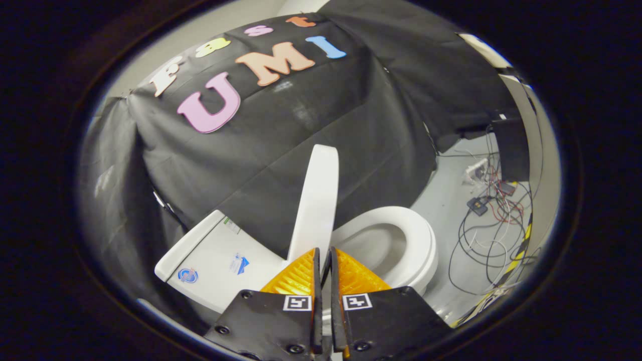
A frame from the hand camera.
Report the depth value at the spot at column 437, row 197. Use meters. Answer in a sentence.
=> The camera is 0.777 m from the spot at column 437, row 197.
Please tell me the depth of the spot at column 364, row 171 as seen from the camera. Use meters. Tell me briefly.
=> 0.796 m or so.
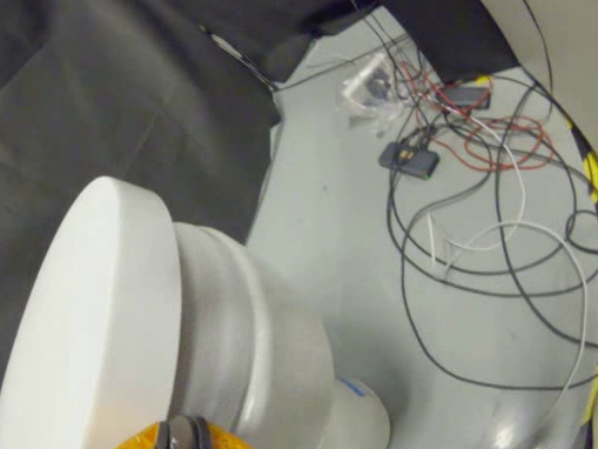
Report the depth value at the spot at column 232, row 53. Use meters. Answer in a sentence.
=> The camera is 1.072 m from the spot at column 232, row 53.
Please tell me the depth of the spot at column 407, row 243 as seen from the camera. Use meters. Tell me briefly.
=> 0.610 m or so.
